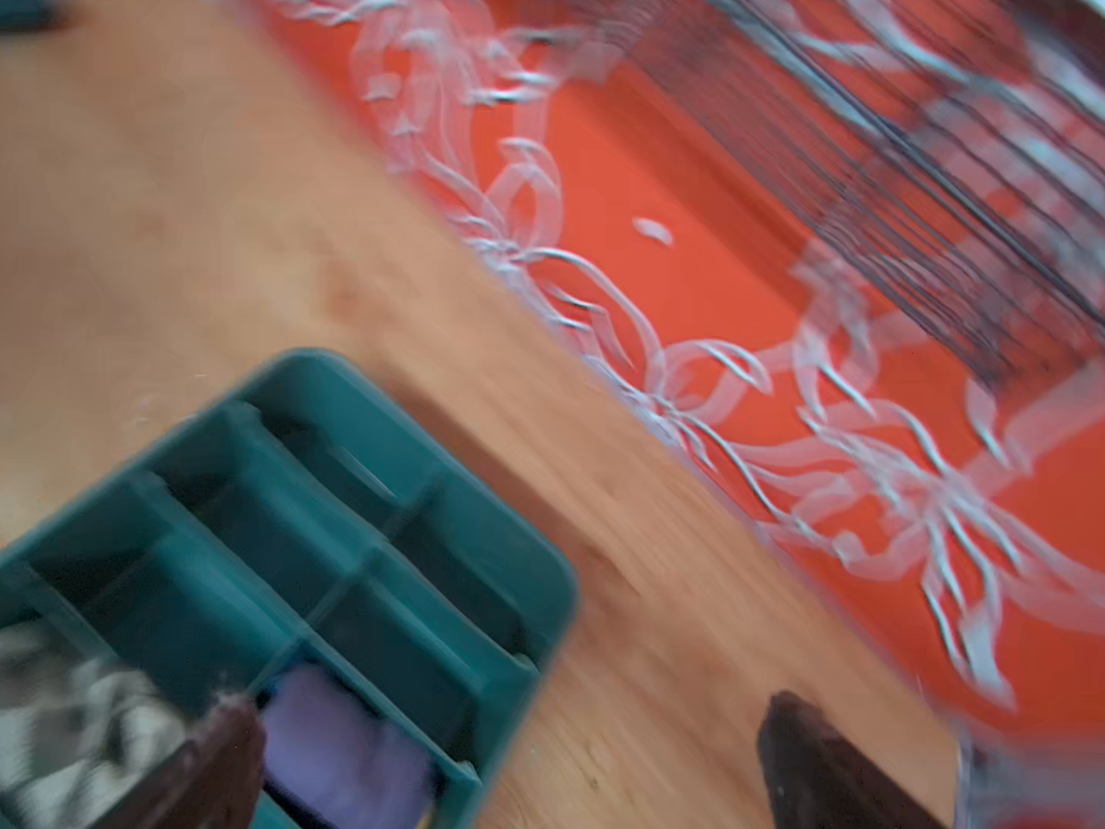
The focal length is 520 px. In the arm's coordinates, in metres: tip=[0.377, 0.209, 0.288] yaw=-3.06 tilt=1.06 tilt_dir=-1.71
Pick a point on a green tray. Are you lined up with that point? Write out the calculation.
Green tray: at (296, 535)
Where the gripper would land if lowered straight down: (360, 754)
Gap right in the image ≈ -0.051 m
Gap up in the image ≈ 0.123 m
Image right, in the arm's axes = (cos(yaw), sin(yaw)) = (cos(-3.06), sin(-3.06)) = (-0.997, -0.082)
Image up, in the arm's axes = (-sin(yaw), cos(yaw)) = (0.082, -0.997)
Move = gap right · image right + gap up · image up = -0.051 · (-0.997, -0.082) + 0.123 · (0.082, -0.997) = (0.061, -0.118) m
Goal = tip + move = (0.377, 0.209) + (0.061, -0.118) = (0.438, 0.091) m
Length of the move = √(0.061² + (-0.118)²) = 0.133 m
Lined up (within 0.02 m)? 0.133 ≥ 0.02, so no
